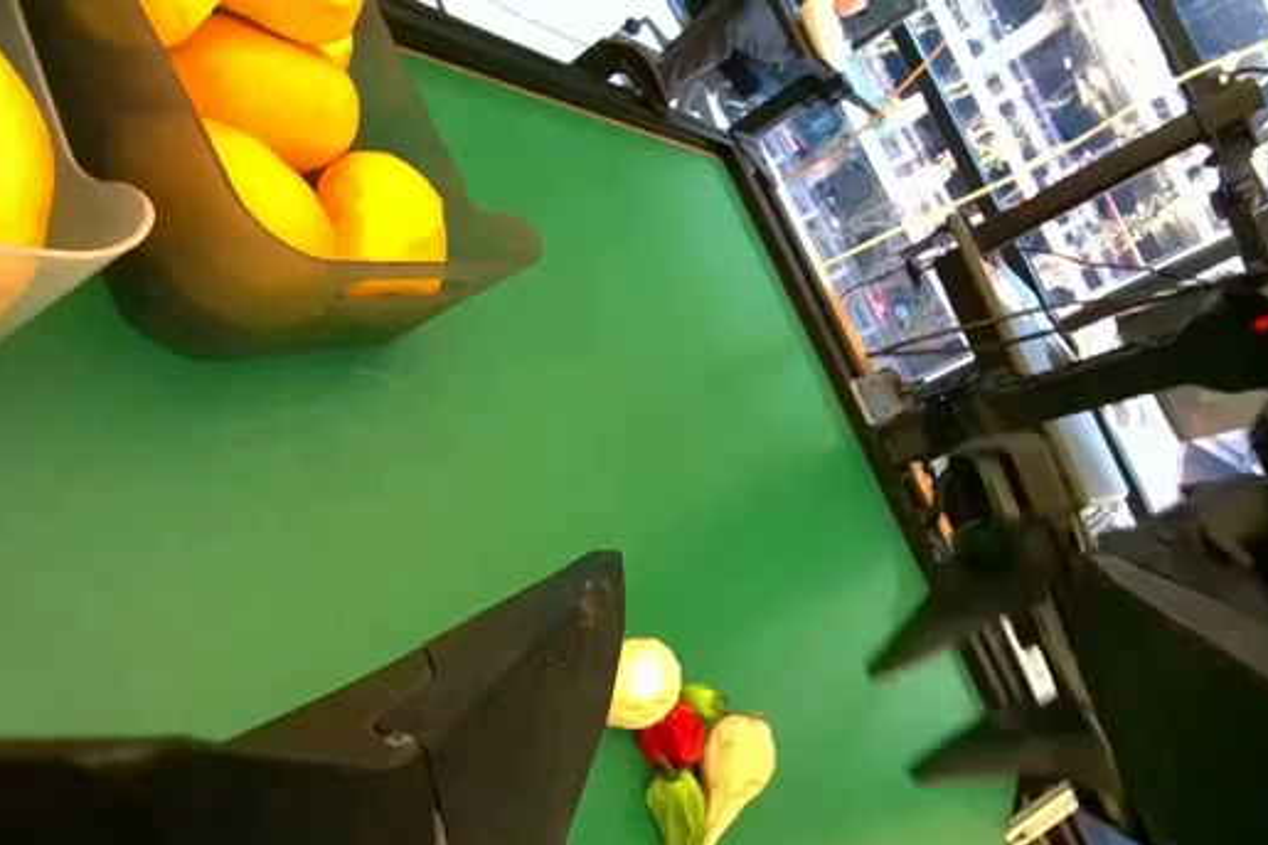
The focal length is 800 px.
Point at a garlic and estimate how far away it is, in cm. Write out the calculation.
Location: (648, 686)
Edges: (639, 727), (656, 640)
Span in the image = √((656 − 639)² + (727 − 640)²) = 89 px
True span ≈ 3.9 cm
Distance from the camera = focal length × true span / span in the image = 800 × 3.9 / 89 = 35.1 cm
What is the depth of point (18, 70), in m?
0.21
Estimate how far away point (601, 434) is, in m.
0.46
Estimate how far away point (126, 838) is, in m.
0.04
